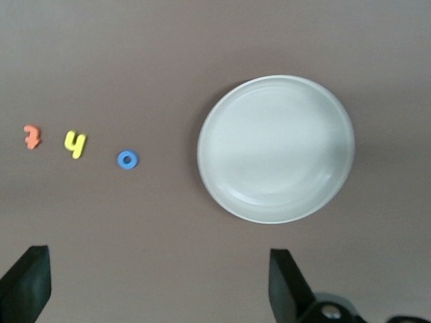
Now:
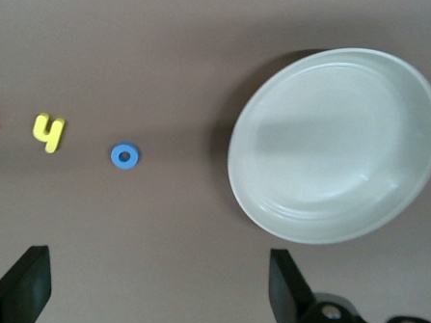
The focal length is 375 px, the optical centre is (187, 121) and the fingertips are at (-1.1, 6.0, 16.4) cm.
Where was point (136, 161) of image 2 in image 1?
[136, 163]
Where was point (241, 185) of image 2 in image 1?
[212, 181]
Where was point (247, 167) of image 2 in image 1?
[214, 166]
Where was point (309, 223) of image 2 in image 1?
[268, 208]
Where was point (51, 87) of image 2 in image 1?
[77, 112]
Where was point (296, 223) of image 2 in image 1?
[258, 209]
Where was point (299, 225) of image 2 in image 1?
[260, 210]
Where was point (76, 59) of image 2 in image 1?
[94, 92]
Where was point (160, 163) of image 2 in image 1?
[153, 163]
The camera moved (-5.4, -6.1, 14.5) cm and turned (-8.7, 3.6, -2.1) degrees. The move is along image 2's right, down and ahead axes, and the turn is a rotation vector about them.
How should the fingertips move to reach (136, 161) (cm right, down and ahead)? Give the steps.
Same point in image 1: (136, 163)
Lens distortion: small
Without the rotation = (136, 163) rotated by (8.7, -3.6, 2.1) degrees = (112, 104)
Shift in y = 104 − 161 = -57 px
Pixels from centre = 104 − 121 = -17 px
Depth = (focal length × move down − pixels from centre × move ahead) / shift = (375 × (-6.1) − (-17) × 14.5) / (-57) = (-2287.5 − (-246.5)) / (-57) = -2041 / (-57) = 35.8 cm
Right of the camera = (x − centre x) × depth / focal length = (136 − 187) × 35.8 / 375 = -4.9 cm
Down from the camera = (y − centre y) × depth / focal length = (161 − 121) × 35.8 / 375 = 3.8 cm
From the fingertips = (right, down, depth) − fingertips = (-4.9, 3.8, 35.8) − (-1.1, 6.0, 16.4) = (-3.8, -2.2, 19.4) cm
Between the fingers? no
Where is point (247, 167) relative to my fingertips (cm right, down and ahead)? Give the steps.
Same point in image 1: (214, 166)
Lens distortion: small
Without the rotation = (214, 166) rotated by (8.7, -3.6, 2.1) degrees = (190, 109)
Shift in y = 109 − 167 = -58 px
Pixels from centre = 109 − 121 = -12 px
Depth = (focal length × move down − pixels from centre × move ahead) / shift = (375 × (-6.1) − (-12) × 14.5) / (-58) = (-2287.5 − (-174)) / (-58) = -2113.5 / (-58) = 36.4 cm
Right of the camera = (x − centre x) × depth / focal length = (247 − 187) × 36.4 / 375 = 5.8 cm
Down from the camera = (y − centre y) × depth / focal length = (167 − 121) × 36.4 / 375 = 4.5 cm
From the fingertips = (right, down, depth) − fingertips = (5.8, 4.5, 36.4) − (-1.1, 6.0, 16.4) = (6.9, -1.5, 20.0) cm
Between the fingers? no
